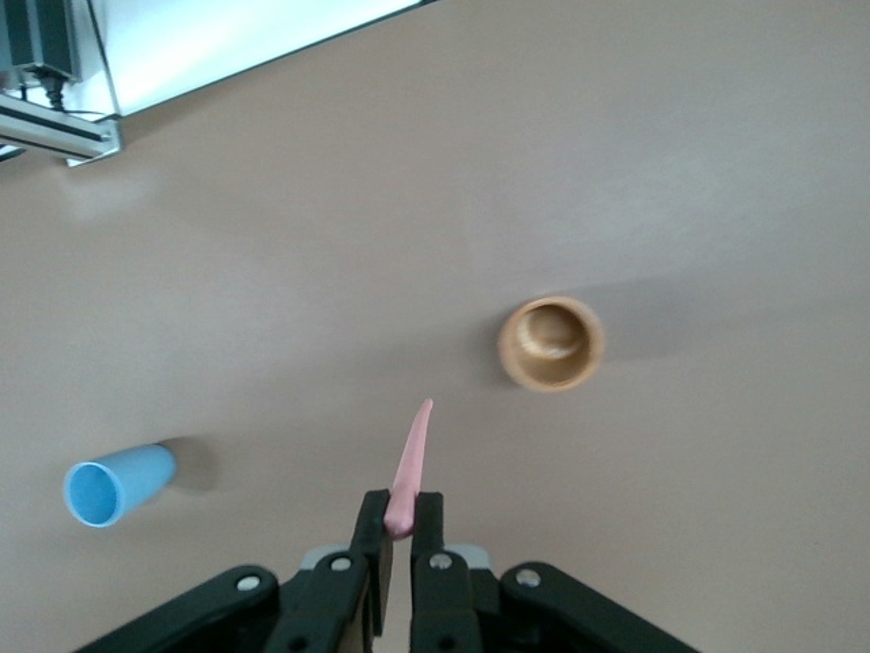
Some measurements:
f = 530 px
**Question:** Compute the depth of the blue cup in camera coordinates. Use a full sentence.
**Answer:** The camera's distance to the blue cup comes out to 65.5 cm.

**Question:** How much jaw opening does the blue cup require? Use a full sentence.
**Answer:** The span of the blue cup from edge to edge is 7.0 cm.

